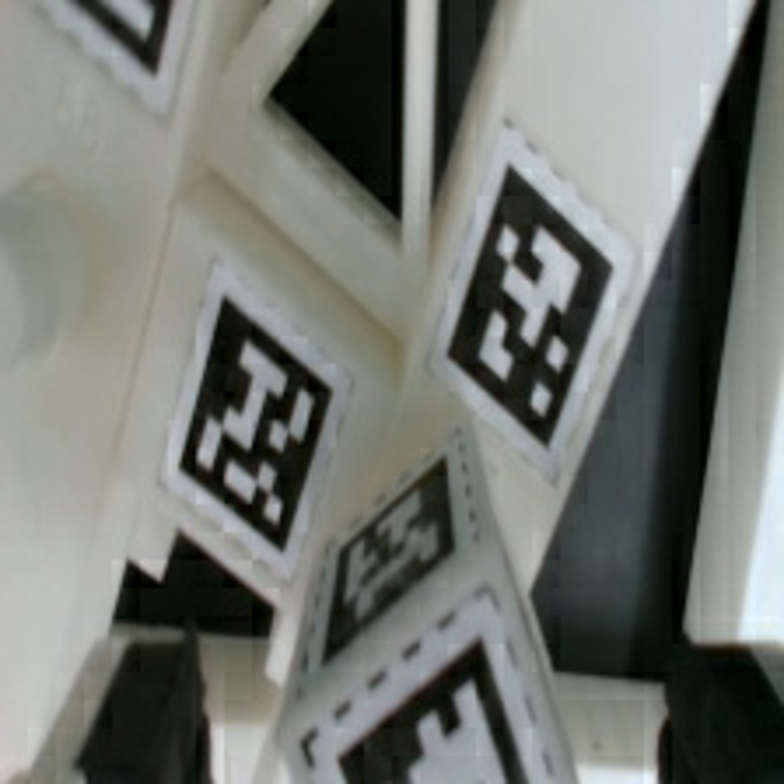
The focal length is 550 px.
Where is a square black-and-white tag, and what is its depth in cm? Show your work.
Pixel: (260, 414)
Endpoints: (181, 403), (334, 442)
Span in the image = sqrt((334 - 181)^2 + (442 - 403)^2) = 158 px
True span: about 2.5 cm
Distance from the camera = focal length * true span / span in the image = 550 * 2.5 / 158 = 8.7 cm
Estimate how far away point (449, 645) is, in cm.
6.4
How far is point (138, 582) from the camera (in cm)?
20.9
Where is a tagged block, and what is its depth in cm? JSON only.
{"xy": [421, 659], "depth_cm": 6.5}
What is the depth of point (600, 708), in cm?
20.3
